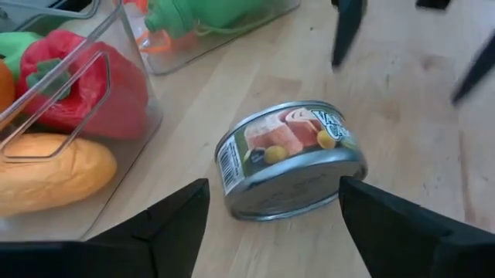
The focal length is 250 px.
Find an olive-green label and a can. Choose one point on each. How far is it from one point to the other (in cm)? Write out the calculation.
Olive-green label: pixel (298, 130), depth ≈ 13.0 cm
Can: pixel (288, 151), depth ≈ 12.6 cm
Gap across the image ≈ 1.2 cm
Depth gap = 13.0 - 12.6 = 0.4 cm
Total distance = √(gap across the image² + depth gap²) = √(1.2² + 0.4²) = 1.3 cm
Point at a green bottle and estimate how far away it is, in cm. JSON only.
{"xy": [172, 15], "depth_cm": 25.4}
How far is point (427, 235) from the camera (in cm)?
6.0
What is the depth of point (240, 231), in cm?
17.4
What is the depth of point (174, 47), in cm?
29.2
